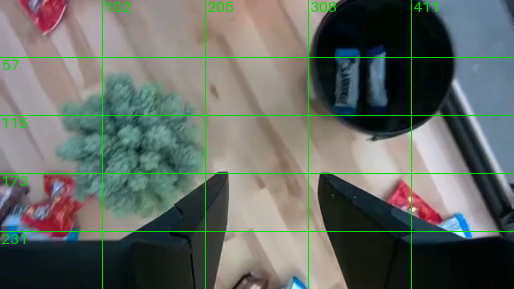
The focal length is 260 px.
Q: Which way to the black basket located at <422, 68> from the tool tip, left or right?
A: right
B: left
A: A
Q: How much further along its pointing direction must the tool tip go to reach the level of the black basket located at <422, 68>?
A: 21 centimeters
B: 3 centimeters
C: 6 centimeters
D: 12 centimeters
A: A
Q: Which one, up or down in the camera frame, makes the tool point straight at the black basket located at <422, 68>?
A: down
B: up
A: B
